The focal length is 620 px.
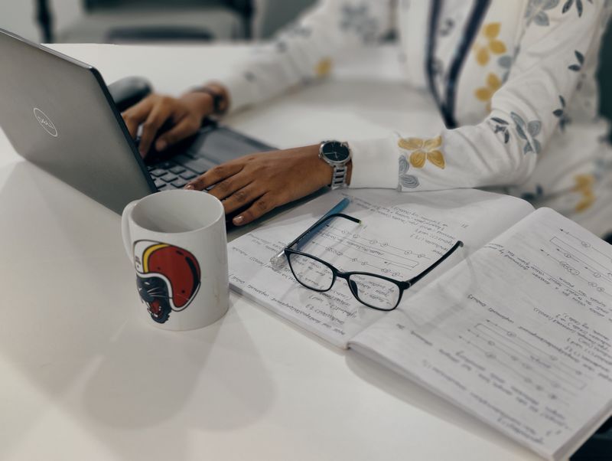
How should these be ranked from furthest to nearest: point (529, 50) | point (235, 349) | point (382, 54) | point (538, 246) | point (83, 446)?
point (382, 54)
point (529, 50)
point (538, 246)
point (235, 349)
point (83, 446)

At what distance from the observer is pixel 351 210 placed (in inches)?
31.6

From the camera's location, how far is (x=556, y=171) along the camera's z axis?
1.03 metres

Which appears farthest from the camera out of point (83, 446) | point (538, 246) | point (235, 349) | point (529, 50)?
point (529, 50)

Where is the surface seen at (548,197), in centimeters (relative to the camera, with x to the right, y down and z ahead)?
(41, -6, 105)

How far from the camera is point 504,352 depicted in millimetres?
571

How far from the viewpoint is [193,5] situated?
7.42ft

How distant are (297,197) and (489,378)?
1.21 ft

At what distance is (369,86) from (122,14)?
1265 mm

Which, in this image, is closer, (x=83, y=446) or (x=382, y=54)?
(x=83, y=446)

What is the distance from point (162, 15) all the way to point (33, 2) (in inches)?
21.7

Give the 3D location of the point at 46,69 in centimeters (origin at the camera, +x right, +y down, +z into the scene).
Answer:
(-28, -18, 67)

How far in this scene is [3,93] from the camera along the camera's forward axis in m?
0.82

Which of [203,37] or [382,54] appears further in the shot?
[203,37]

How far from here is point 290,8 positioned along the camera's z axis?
8.10 feet

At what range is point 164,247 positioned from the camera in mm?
564

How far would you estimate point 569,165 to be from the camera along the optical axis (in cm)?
104

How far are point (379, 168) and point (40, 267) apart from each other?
1.46 ft

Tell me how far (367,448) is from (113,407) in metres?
0.22

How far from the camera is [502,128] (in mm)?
885

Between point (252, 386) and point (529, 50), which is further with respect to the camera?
point (529, 50)

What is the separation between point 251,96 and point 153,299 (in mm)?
636

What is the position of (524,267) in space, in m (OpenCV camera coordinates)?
(0.24, 0.04, 0.67)
